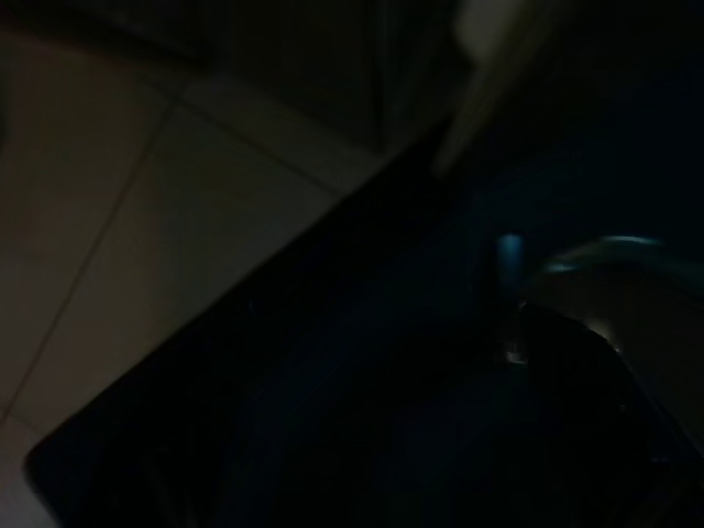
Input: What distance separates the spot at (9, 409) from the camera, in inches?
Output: 28.3 in
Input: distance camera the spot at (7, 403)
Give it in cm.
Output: 72.0 cm
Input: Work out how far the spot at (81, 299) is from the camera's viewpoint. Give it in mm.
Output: 718 mm
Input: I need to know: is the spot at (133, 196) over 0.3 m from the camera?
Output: Yes
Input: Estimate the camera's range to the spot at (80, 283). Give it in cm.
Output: 72.0 cm
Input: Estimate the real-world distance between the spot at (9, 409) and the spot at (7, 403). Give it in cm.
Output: 1.2 cm
